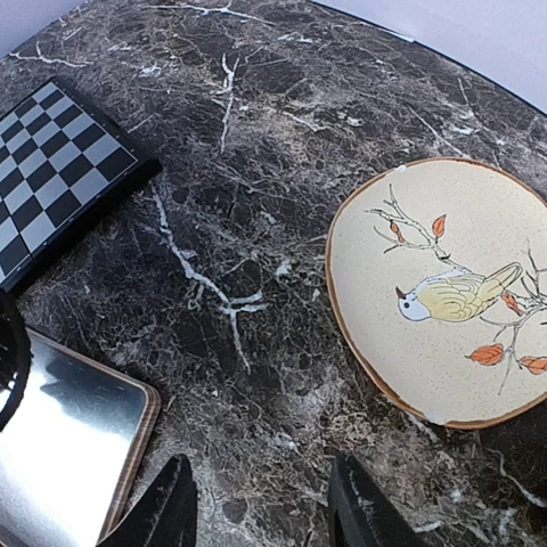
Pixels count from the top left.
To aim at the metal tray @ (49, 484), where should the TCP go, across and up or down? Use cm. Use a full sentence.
Along its own axes, the gripper should go toward the metal tray by 15.5 cm left and 15.0 cm down.
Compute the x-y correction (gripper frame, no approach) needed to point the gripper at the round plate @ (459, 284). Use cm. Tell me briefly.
You'd move 13.7 cm right and 2.5 cm down.
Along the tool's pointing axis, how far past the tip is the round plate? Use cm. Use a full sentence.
In the gripper's forward direction, the gap from the tips to the round plate measures 15.9 cm.
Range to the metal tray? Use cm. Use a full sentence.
In this image, the depth of the metal tray is roughly 22.9 cm.
